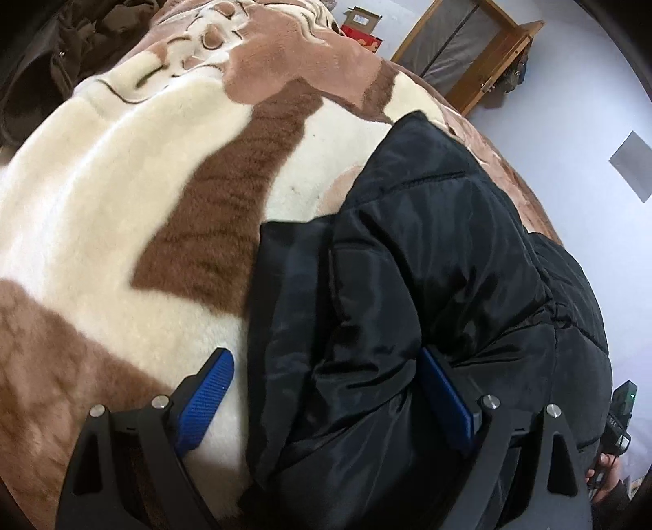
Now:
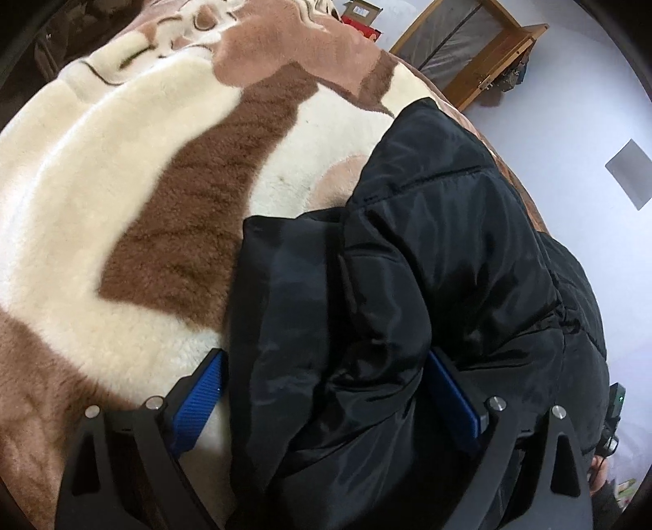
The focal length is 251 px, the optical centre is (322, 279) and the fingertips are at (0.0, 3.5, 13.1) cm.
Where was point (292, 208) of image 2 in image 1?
[303, 214]
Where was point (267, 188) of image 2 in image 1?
[280, 197]
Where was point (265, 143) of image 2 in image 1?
[276, 157]
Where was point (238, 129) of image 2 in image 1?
[251, 144]
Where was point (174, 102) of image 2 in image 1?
[191, 121]
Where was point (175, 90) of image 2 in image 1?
[190, 109]
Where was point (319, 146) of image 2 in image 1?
[325, 159]
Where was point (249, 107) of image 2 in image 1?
[260, 123]
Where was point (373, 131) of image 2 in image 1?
[376, 142]
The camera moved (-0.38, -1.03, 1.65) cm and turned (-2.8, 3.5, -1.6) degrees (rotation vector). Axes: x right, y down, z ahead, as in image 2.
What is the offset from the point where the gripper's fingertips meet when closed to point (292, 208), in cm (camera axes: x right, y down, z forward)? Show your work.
In image 1: (303, 214)
Lens distortion: small
Without the rotation = (303, 214) rotated by (2.8, -3.5, 1.6) degrees = (289, 200)
Disparity in y = 200 - 208 = -8 px, too small to triangulate
Depth by eye ≈ 15.1 cm
Right of the camera ≈ -1.9 cm
Down from the camera ≈ -4.4 cm
Offset = (right, down, depth) - fingertips = (-1.9, -4.4, 15.1) - (0.0, 3.5, 13.1) = (-1.9, -7.9, 2.0) cm
Would the fingertips close on that exact spot? no
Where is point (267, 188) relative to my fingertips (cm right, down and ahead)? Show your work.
In image 1: (280, 197)
Lens distortion: small
Without the rotation = (280, 197) rotated by (2.8, -3.5, 1.6) degrees = (266, 181)
Disparity in y = 181 - 188 = -7 px, too small to triangulate
Depth by eye ≈ 14.8 cm
Right of the camera ≈ -3.4 cm
Down from the camera ≈ -5.7 cm
Offset = (right, down, depth) - fingertips = (-3.4, -5.7, 14.8) - (0.0, 3.5, 13.1) = (-3.4, -9.2, 1.7) cm
Would the fingertips close on that exact spot? no
